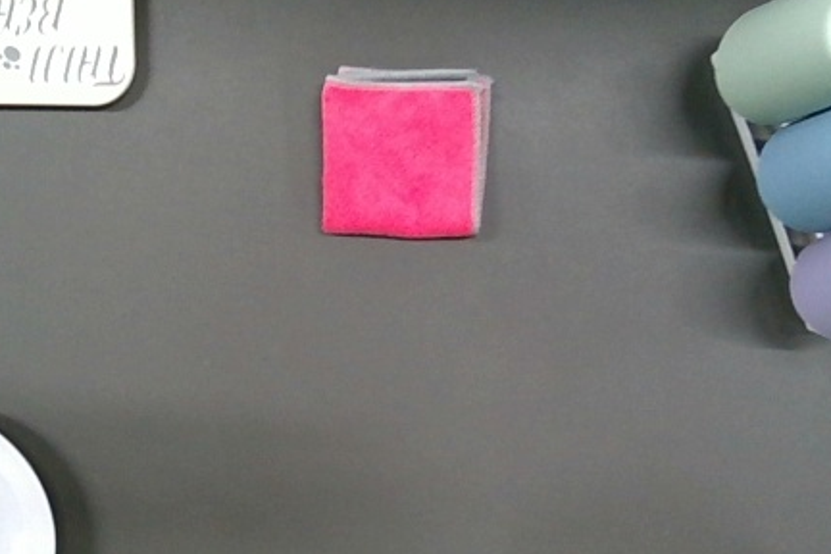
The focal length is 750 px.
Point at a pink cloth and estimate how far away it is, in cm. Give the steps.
Pixel: (404, 131)
Edge pixels: (401, 237), (406, 72)
Apparent size = √((406 − 401)² + (237 − 72)²) = 165 px
Real size ≈ 12.4 cm
Distance = focal length × real size ÷ apparent size = 750 × 12.4 ÷ 165 = 56.4 cm
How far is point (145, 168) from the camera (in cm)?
60.2
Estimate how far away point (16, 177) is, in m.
0.615
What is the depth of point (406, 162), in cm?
56.3
